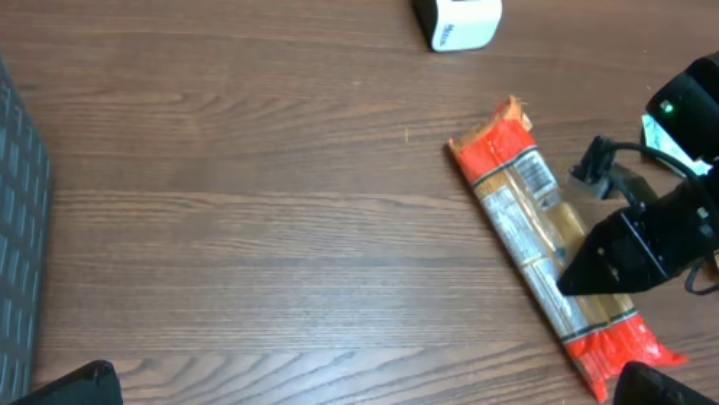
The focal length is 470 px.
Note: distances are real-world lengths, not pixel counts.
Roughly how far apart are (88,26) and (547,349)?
0.61m

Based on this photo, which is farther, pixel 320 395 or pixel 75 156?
pixel 75 156

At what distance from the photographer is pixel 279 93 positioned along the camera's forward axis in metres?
0.54

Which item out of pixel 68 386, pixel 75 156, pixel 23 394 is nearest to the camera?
pixel 68 386

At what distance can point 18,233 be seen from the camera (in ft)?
1.12

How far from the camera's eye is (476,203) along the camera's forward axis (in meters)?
0.53

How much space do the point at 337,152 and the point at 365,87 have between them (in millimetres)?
101

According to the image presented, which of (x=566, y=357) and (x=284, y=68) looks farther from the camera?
(x=284, y=68)

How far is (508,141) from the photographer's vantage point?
50.4cm

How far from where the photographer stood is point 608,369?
0.44m

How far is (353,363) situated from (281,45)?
0.38 metres

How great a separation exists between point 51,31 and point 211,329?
1.262 ft

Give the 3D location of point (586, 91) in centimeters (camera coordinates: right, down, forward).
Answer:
(30.7, -15.0, 63.9)

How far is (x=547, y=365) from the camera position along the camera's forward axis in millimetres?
459

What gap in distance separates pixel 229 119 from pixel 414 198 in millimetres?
220

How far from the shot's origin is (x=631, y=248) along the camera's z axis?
38.1 centimetres

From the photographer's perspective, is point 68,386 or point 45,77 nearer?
point 68,386

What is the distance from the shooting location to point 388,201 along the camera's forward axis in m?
0.51

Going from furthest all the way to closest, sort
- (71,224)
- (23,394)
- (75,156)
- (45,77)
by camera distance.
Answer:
(45,77) > (75,156) > (71,224) > (23,394)

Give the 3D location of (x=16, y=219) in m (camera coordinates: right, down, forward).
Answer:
(-0.251, 0.012, 0.340)

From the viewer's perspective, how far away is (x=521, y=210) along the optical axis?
1.594ft

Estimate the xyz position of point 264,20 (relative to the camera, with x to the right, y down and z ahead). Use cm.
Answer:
(-11.8, -22.4, 58.8)

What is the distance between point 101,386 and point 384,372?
36.8 cm
